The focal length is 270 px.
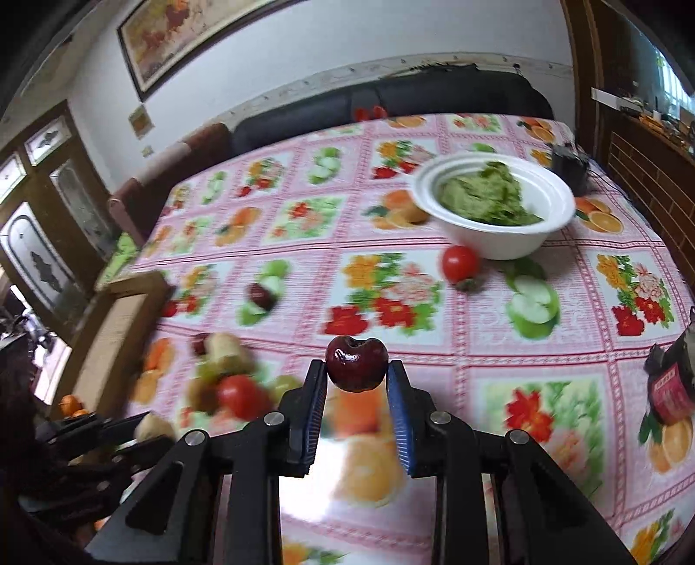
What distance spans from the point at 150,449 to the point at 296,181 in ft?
1.305

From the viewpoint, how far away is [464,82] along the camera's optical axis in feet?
2.964

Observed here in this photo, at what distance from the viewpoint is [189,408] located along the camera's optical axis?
0.634 feet

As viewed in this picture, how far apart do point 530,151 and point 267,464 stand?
1.560 feet

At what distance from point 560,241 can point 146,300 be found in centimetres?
48.5

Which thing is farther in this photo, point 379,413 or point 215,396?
point 215,396

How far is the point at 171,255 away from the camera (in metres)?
0.389

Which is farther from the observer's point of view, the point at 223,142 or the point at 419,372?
the point at 223,142

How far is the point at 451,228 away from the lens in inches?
7.41

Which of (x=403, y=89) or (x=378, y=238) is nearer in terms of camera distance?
(x=378, y=238)

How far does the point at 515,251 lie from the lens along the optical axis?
0.593 feet

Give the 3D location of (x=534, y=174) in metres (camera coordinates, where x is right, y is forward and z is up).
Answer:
(0.177, 0.199, 0.123)

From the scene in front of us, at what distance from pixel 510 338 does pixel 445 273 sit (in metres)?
0.071

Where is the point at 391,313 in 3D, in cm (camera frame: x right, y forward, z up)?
(2.9, 20.9, -1.1)

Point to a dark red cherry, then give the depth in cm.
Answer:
(356,364), 11.5 cm

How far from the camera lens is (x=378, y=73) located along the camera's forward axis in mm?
1106

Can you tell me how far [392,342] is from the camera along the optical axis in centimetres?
19.2

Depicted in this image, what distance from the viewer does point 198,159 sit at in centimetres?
129.8
